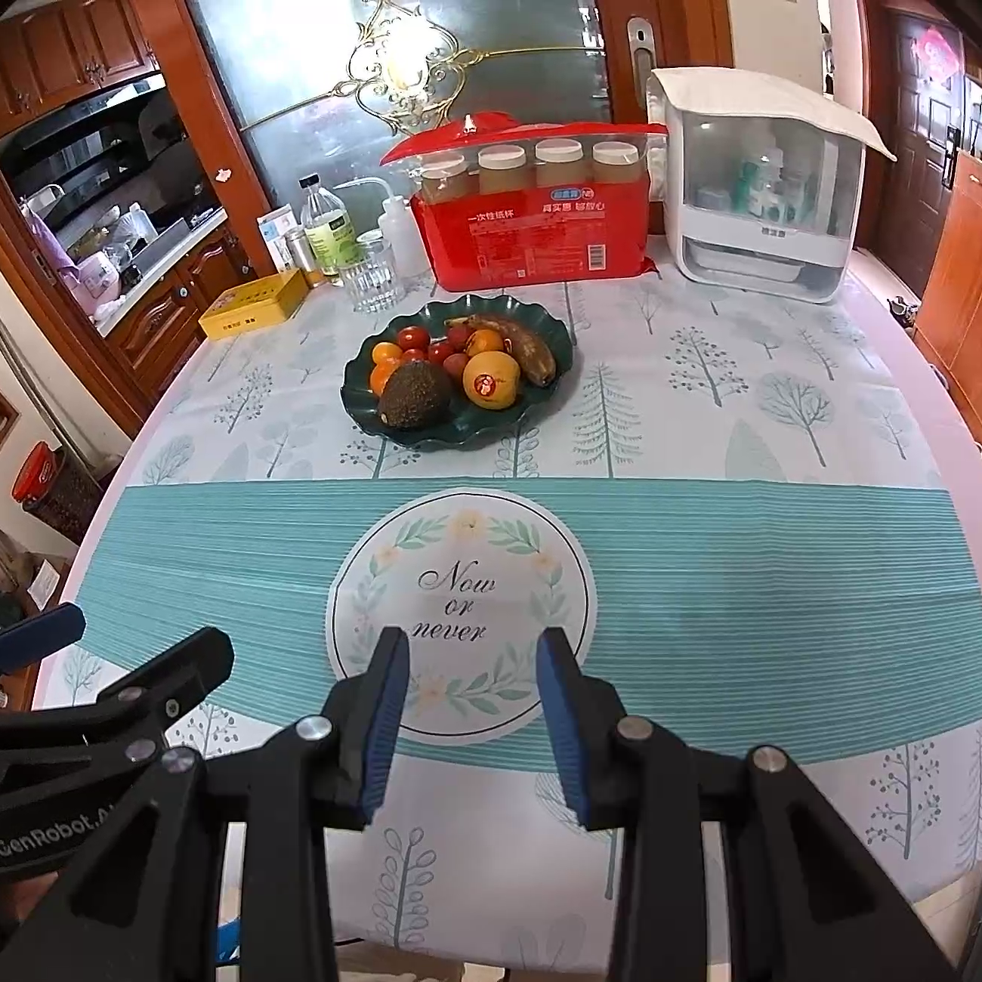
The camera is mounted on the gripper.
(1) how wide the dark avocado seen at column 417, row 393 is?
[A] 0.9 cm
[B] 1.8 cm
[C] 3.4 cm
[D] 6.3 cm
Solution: [D]
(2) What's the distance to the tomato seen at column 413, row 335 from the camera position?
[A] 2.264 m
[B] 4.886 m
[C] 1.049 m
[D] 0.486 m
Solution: [D]
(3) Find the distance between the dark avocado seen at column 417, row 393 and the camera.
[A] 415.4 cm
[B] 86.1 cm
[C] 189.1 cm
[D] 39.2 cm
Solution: [D]
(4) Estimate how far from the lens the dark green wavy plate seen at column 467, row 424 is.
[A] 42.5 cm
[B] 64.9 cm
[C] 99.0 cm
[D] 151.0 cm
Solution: [A]
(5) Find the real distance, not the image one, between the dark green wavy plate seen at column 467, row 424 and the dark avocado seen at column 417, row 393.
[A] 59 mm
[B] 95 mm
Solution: [A]
